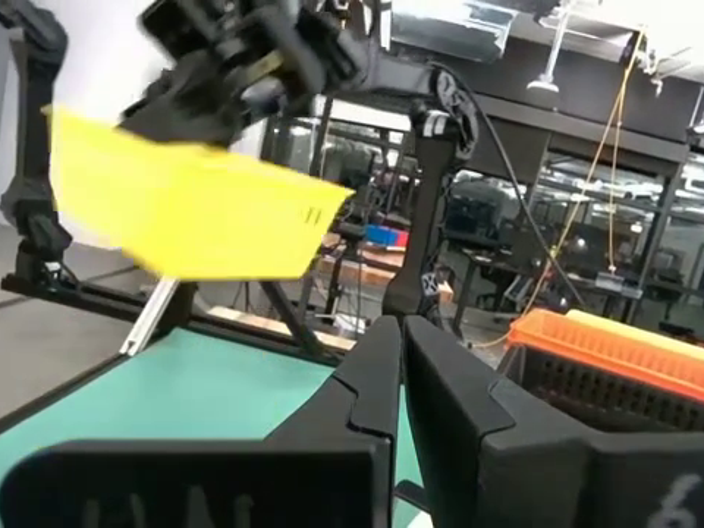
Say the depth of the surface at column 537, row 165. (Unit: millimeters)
4346

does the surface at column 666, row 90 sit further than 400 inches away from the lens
No.

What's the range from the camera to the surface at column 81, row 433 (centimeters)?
44

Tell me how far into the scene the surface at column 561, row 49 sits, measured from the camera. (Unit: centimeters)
412

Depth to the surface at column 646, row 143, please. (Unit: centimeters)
421

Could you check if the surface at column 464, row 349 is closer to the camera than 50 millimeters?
No.

